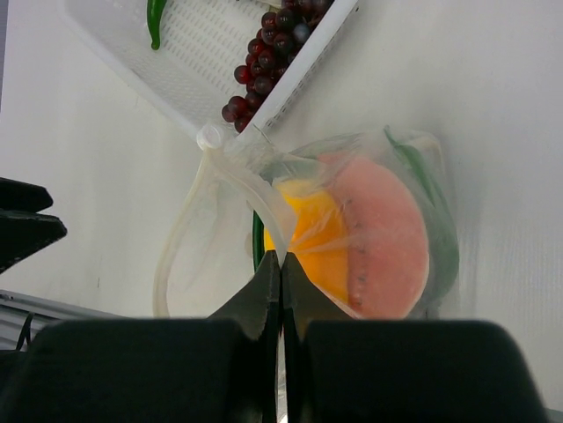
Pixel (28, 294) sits 579 millimetres from the camera.
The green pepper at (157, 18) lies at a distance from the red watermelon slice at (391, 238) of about 444 millimetres.
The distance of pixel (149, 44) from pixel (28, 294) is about 459 millimetres.
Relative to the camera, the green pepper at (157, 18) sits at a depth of 473 millimetres.
